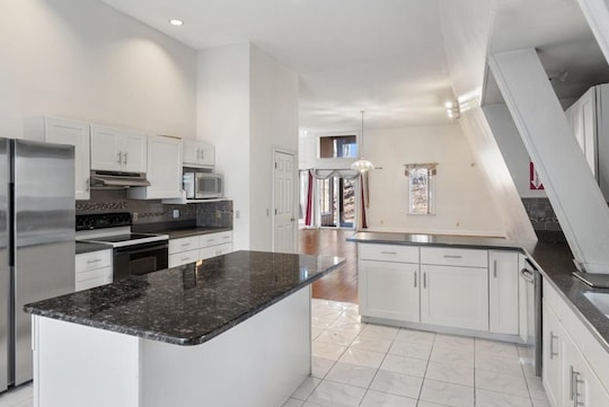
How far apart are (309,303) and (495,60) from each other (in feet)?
6.88

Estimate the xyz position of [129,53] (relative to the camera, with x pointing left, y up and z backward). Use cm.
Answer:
(192, 164, -423)

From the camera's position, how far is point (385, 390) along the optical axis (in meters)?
2.74

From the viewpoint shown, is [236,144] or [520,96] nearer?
[520,96]

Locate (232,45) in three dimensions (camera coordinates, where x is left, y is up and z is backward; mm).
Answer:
(919, 2008, -5007)

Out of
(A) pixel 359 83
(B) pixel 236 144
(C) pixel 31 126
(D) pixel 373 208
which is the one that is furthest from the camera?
(D) pixel 373 208

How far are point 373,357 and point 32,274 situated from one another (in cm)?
272

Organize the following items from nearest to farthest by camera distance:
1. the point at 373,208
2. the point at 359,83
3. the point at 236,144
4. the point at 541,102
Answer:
the point at 541,102 < the point at 236,144 < the point at 359,83 < the point at 373,208

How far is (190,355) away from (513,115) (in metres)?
2.50

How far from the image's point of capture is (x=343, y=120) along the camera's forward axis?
1011 centimetres

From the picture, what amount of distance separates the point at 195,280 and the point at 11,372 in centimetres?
168

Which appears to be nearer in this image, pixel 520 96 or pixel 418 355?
pixel 520 96

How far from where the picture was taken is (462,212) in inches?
424

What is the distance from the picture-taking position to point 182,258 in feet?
13.8

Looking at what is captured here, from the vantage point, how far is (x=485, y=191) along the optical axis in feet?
34.9

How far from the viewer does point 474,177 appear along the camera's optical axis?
34.9 feet

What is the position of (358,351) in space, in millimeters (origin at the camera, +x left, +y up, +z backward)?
(-465, -1297, -3440)

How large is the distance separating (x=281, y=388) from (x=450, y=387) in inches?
48.9

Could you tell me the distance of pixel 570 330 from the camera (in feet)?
6.43

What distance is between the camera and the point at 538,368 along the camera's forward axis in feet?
9.55

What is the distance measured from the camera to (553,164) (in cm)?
259

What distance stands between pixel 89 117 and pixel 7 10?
1.03 meters

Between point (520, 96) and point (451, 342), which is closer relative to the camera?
point (520, 96)
